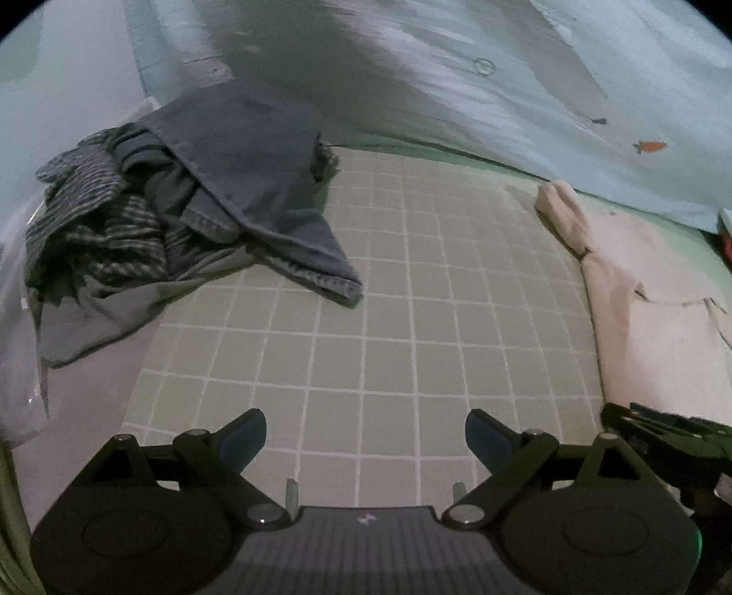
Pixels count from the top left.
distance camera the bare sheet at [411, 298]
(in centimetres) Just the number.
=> 29.3
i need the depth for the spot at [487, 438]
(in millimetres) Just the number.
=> 112
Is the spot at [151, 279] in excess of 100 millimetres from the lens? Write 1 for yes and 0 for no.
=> 1
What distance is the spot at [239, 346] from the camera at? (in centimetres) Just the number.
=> 24.9
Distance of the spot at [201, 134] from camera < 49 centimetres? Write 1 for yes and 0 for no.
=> 1
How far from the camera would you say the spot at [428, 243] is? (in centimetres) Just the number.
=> 34.3
